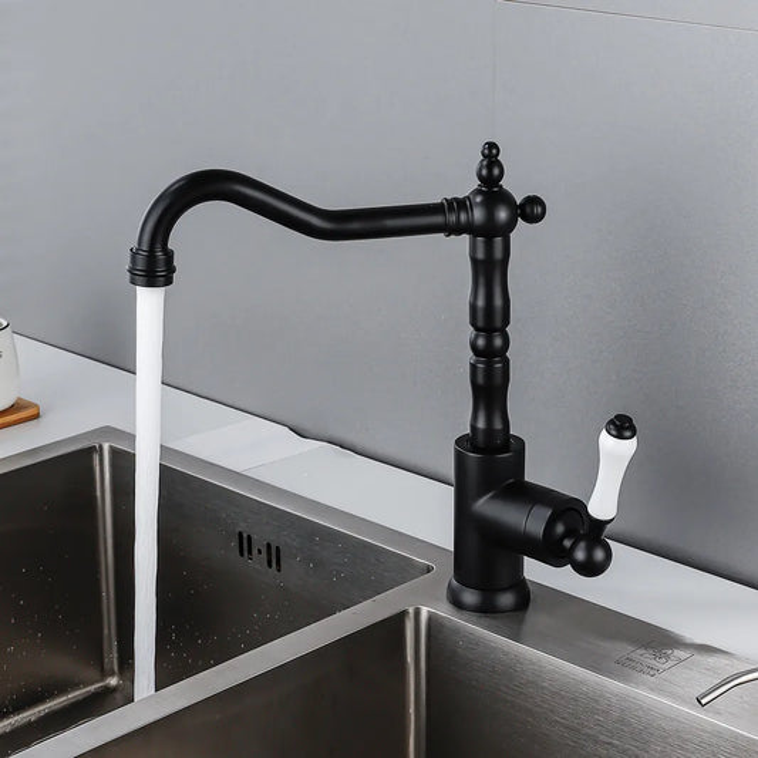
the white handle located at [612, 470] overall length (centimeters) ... 6
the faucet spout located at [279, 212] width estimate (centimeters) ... 2
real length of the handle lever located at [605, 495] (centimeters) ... 10
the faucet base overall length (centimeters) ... 5
